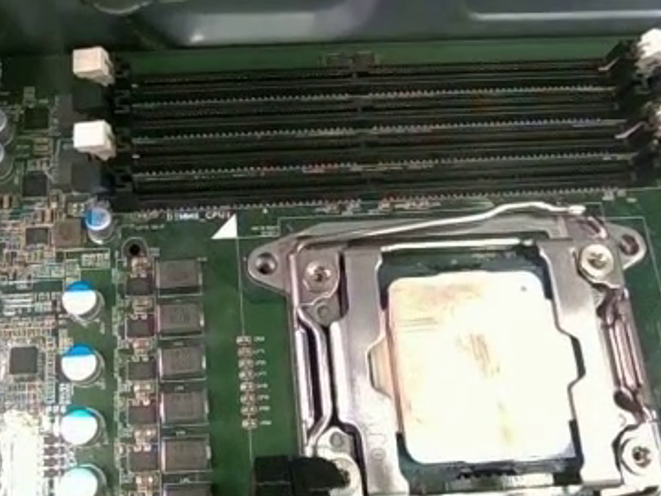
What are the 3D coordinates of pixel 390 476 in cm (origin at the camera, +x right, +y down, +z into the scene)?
(1.3, 5.1, 16.6)

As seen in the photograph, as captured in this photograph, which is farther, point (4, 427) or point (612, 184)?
point (612, 184)

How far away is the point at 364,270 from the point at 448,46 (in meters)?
0.071

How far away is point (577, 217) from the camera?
7.64 inches

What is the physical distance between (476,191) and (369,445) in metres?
0.071

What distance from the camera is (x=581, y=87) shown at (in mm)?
208

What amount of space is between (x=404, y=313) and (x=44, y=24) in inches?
4.59

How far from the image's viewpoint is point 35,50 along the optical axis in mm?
188

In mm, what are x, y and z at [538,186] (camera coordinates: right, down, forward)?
(54, -16, 197)

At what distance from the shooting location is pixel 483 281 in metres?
0.181

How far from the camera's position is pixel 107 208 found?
0.571 feet

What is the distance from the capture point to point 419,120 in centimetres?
19.7

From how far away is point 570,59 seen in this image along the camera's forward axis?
0.680 ft

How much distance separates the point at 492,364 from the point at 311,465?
0.163 ft

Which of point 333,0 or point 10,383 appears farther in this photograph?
point 333,0

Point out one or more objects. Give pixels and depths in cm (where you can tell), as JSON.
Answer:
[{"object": "thin wire locking lever", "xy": [452, 221]}, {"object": "cpu cover", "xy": [603, 368], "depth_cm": 18.1}]

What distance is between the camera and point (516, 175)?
0.197 metres
